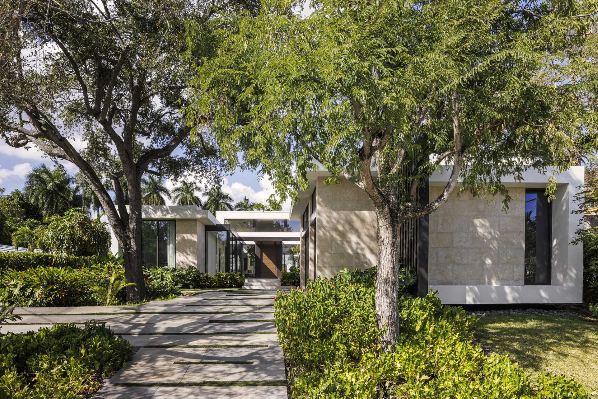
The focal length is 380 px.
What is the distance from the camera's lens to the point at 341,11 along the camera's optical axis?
527cm

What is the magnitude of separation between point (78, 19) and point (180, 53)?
201 centimetres

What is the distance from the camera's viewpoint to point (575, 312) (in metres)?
9.22

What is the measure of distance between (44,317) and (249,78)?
6721mm

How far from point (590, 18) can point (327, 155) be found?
13.4 feet

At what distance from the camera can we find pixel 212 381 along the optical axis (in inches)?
197

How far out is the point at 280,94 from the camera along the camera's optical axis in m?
4.68

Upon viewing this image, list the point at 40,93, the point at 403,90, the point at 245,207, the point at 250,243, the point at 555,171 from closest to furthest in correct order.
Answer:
1. the point at 403,90
2. the point at 555,171
3. the point at 40,93
4. the point at 250,243
5. the point at 245,207

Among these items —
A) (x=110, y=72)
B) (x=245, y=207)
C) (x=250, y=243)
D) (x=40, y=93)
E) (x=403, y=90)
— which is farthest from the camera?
(x=245, y=207)

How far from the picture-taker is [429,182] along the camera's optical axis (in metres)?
9.17

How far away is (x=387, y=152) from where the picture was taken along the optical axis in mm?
5508

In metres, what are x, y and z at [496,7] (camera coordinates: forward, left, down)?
(5.42, -2.83, -2.75)

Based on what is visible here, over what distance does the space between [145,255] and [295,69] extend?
15328 mm

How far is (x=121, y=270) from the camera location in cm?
1096

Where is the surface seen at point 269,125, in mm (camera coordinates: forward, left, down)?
(4980, 386, -973)

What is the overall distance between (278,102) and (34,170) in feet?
130

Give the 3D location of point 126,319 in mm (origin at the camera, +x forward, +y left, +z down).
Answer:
(8141, 3705, 2566)

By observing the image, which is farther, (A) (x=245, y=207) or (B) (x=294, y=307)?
(A) (x=245, y=207)

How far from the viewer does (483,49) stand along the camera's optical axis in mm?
5461

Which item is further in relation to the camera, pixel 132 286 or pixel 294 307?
pixel 132 286

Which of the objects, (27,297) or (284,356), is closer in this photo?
(284,356)

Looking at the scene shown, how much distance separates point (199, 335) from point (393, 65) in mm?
5801

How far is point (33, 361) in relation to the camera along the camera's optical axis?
4.86 meters
